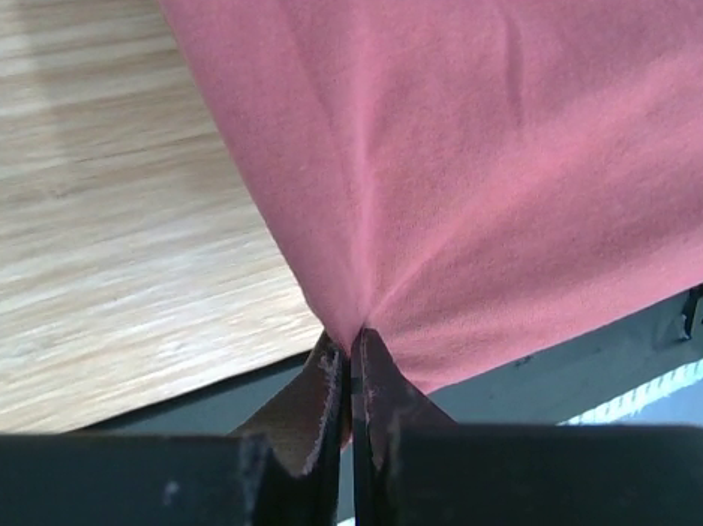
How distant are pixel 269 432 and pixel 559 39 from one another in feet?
0.60

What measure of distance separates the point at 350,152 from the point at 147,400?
0.415 ft

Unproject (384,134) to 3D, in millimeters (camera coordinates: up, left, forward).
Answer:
(42, -11, 194)

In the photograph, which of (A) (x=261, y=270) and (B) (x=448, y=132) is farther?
(A) (x=261, y=270)

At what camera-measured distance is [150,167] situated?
0.20m

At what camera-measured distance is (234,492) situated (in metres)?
0.03

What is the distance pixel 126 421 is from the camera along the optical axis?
0.23m

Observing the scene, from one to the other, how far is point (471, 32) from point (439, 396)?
17.3cm

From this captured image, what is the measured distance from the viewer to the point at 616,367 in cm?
35.0

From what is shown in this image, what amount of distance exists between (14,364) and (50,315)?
0.02 metres

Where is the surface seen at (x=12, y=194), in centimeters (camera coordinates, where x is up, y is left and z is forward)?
(2.1, 10.4, 18.2)

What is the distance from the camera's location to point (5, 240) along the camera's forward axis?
7.35 inches

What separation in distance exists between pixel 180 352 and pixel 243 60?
0.371 feet

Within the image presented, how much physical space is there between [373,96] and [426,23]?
2.9 cm

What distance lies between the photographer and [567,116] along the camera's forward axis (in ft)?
0.71

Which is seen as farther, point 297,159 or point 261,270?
point 261,270

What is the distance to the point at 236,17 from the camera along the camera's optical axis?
17.3cm

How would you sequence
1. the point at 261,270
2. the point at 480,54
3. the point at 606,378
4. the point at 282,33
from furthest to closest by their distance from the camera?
the point at 606,378 > the point at 261,270 > the point at 480,54 > the point at 282,33

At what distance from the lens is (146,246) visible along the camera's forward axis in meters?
0.21

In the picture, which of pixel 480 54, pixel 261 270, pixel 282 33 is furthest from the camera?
pixel 261 270

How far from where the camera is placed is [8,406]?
20.9cm

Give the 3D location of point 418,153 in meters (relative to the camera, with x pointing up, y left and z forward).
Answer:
(0.037, -0.023, 0.198)
